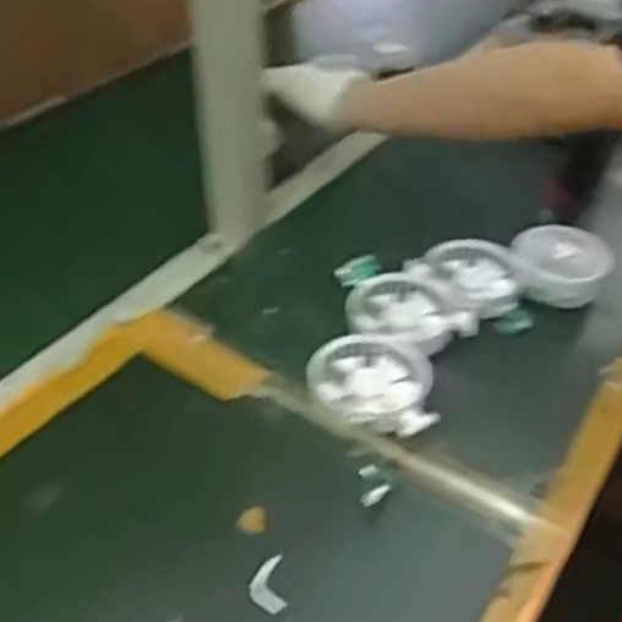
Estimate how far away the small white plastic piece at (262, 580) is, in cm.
52.6
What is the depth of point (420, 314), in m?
0.704
